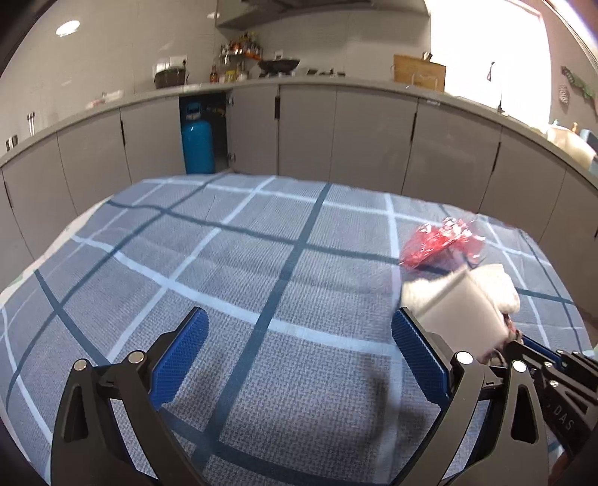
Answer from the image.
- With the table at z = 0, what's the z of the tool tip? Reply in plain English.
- The tool tip's height over the table is 4.6 centimeters.
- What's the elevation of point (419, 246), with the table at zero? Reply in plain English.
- Relative to the table, the height of point (419, 246) is 2.8 centimeters.
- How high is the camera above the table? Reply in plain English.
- The lens's height over the table is 15.3 centimeters.
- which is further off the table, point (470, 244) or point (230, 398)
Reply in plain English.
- The one that's higher is point (470, 244).
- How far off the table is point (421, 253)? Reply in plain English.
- Relative to the table, the height of point (421, 253) is 2.3 centimeters.
